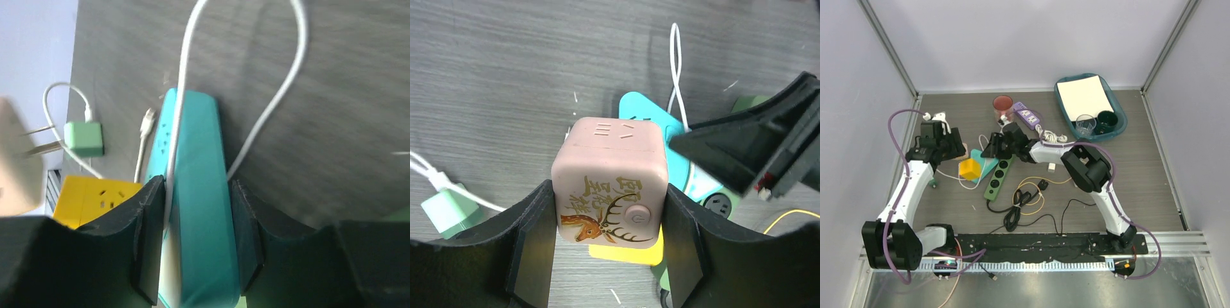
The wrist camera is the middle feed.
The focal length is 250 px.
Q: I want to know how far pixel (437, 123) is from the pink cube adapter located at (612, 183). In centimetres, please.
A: ~22.6 centimetres
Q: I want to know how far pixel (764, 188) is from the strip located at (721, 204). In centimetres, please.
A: ~8.9 centimetres
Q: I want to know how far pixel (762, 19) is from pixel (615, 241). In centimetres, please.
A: ~32.3 centimetres
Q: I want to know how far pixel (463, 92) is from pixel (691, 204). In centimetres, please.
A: ~24.9 centimetres
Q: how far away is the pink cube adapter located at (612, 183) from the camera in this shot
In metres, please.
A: ~0.116 metres
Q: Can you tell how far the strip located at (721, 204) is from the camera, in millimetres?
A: ~285 millimetres
